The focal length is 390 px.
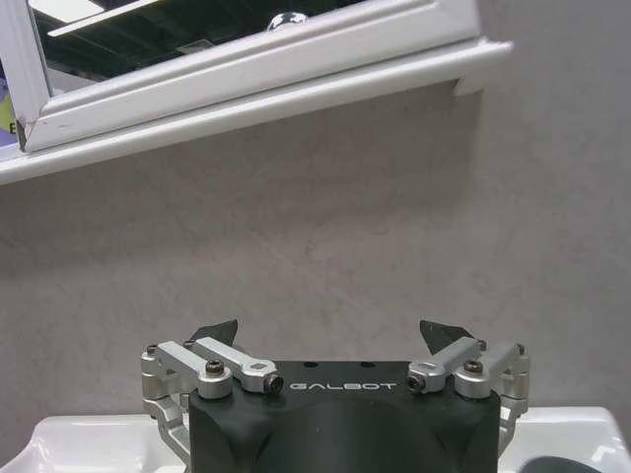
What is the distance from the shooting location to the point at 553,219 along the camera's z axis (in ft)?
1.393

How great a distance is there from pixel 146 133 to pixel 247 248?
19.0 centimetres

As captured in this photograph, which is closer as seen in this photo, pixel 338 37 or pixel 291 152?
pixel 338 37

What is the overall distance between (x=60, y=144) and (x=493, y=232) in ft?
1.657

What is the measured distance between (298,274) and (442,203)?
198 millimetres

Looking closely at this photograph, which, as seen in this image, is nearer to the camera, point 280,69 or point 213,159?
point 280,69

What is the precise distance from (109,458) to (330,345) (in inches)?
14.48

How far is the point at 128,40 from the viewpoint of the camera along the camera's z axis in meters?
0.492

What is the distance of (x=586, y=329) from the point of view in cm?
43.2

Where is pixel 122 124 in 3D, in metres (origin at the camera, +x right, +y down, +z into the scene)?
(-0.198, -0.122, 0.403)

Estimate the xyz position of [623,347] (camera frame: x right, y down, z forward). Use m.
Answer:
(0.352, 0.121, 0.426)

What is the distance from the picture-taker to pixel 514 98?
41.7 centimetres

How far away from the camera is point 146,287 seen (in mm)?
553

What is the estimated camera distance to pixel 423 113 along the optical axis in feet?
1.434

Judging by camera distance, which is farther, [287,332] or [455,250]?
[287,332]

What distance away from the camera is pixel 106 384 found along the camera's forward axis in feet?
1.951

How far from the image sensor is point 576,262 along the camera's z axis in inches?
16.76
